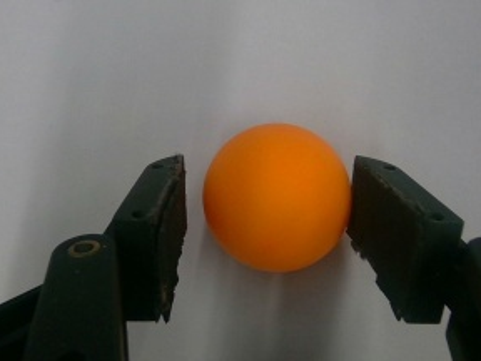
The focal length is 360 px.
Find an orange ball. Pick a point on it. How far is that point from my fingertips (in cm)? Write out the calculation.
Where the fingertips would meet: pixel (268, 184), depth ~ 11.4 cm
Orange ball: pixel (278, 183), depth ~ 8.4 cm
Ahead = object depth - fingertip depth = 8.4 - 11.4 = -3.0 cm
Right of the fingertips ~ 0.0 cm
Down from the fingertips ~ -0.2 cm
Total distance = sqrt(ahead**2 + right**2 + down**2) = sqrt((-3.0)**2 + 0.0**2 + (-0.2)**2) = 3.0 cm
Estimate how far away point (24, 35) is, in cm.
14.9
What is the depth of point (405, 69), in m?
0.13
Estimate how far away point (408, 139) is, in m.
0.12
